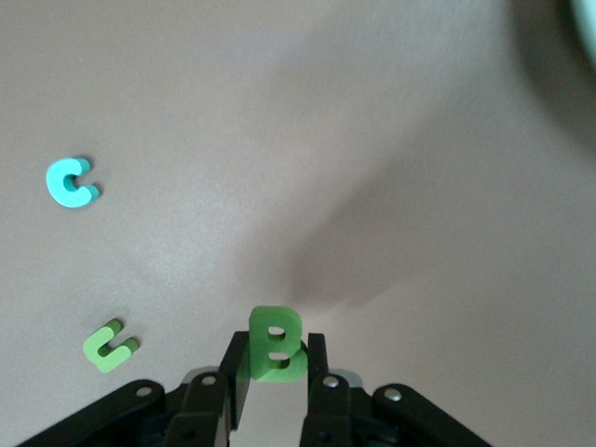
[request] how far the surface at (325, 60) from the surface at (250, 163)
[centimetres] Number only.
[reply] 6.1
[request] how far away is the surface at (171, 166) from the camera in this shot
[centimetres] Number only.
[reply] 18.6
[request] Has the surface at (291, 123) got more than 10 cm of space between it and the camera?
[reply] Yes.
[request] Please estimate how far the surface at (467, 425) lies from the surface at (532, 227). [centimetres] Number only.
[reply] 12.2
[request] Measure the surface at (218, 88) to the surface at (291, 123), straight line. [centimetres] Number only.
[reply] 4.0
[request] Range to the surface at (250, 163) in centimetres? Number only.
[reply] 18.4
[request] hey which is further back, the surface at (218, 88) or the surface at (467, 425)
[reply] surface at (467, 425)
